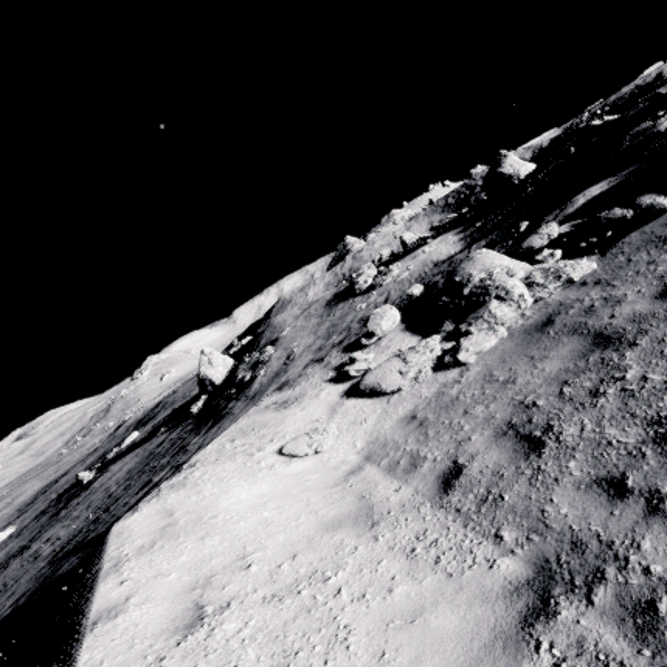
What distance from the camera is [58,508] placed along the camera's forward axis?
152ft

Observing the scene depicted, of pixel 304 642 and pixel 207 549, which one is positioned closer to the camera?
pixel 304 642

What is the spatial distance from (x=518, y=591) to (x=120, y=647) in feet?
12.0

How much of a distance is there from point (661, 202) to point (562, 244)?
8.39ft

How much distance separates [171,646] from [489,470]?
3844mm

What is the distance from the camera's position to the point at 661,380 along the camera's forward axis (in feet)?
18.2

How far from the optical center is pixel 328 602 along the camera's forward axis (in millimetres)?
4557

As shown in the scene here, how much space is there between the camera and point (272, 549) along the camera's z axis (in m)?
5.80

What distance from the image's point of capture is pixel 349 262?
72762mm

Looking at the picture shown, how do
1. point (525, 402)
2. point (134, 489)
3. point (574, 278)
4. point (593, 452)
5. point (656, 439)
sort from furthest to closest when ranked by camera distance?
point (134, 489), point (574, 278), point (525, 402), point (593, 452), point (656, 439)

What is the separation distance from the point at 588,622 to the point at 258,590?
3083 mm

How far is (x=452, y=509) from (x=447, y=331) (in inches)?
215

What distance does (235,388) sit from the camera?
3638cm

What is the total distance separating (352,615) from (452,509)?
5.96ft

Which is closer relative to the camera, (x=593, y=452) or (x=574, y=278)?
(x=593, y=452)

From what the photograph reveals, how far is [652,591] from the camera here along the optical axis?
3.48 meters

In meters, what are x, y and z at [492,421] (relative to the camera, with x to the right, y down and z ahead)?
(2.15, 1.22, 6.85)

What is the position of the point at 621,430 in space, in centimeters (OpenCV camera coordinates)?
(292, 101, 519)

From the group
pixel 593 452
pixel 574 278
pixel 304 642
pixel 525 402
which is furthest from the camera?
pixel 574 278

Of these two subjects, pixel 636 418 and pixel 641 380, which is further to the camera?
pixel 641 380

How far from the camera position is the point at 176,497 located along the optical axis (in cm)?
784

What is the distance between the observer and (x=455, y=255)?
3080 cm

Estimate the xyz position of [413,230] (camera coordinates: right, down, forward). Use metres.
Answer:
(10.74, -13.87, 69.32)
